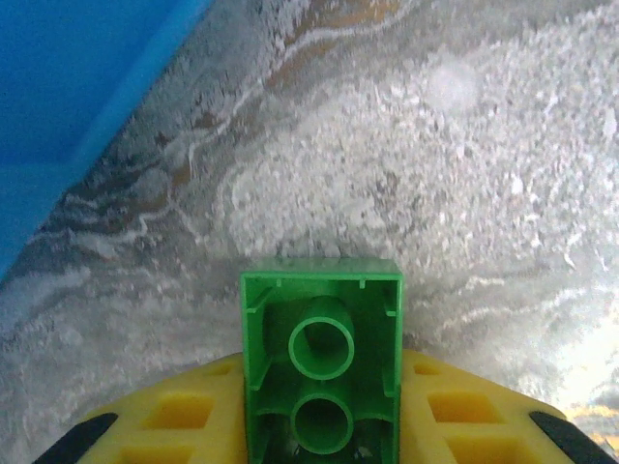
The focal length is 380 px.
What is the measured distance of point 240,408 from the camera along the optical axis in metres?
0.069

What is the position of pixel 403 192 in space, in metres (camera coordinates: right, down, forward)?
(0.022, -0.010, 0.091)

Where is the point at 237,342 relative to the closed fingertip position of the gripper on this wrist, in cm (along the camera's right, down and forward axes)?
(-2.2, -0.5, 1.0)

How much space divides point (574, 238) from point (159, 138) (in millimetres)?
105

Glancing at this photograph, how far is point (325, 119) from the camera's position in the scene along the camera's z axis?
9.2 cm

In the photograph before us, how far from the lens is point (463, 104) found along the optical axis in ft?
0.285

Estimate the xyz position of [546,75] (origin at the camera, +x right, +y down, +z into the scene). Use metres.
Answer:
(0.052, -0.035, 0.083)

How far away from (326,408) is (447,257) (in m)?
0.045

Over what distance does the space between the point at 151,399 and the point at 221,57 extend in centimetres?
7.9

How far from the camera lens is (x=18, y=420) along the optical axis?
0.117 meters

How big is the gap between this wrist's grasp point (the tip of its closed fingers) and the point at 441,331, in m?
0.032

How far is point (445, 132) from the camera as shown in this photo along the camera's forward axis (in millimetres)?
88

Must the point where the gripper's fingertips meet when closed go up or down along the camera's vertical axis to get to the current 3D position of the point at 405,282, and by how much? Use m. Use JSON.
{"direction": "up", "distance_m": 0.023}

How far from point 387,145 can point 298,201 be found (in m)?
0.026

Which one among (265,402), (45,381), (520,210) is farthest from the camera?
(45,381)

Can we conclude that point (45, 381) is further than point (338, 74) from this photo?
Yes

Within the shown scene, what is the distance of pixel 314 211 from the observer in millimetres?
95

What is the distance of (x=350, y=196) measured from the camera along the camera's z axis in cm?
9.3

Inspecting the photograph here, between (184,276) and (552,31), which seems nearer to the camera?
(552,31)

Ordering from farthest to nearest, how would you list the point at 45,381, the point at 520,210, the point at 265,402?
the point at 45,381 > the point at 520,210 > the point at 265,402

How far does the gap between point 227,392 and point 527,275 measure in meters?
0.072

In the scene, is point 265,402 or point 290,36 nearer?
point 265,402

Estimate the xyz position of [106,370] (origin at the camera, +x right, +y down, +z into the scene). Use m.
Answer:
(-0.061, 0.041, 0.110)

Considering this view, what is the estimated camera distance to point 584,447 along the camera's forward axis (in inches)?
2.09

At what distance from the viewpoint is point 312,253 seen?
97mm

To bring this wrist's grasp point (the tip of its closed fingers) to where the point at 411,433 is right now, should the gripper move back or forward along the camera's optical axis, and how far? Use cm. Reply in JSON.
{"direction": "back", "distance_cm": 3.3}

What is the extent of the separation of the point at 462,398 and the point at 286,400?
1.39 inches
